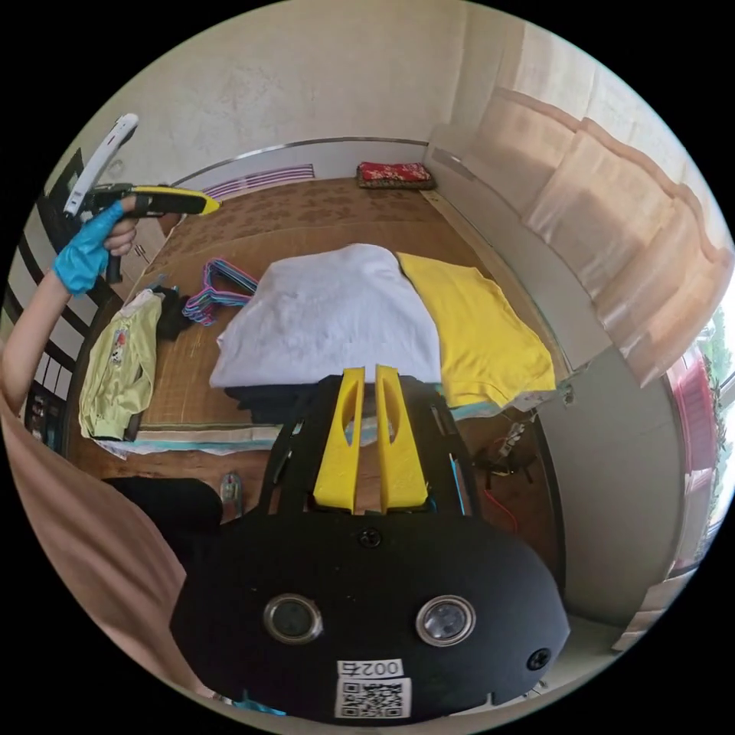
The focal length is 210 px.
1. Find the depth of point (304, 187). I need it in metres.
1.455 metres, roughly.
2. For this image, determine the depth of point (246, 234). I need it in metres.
Close to 1.102 metres.
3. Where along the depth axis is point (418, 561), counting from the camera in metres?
Its depth is about 0.039 metres.
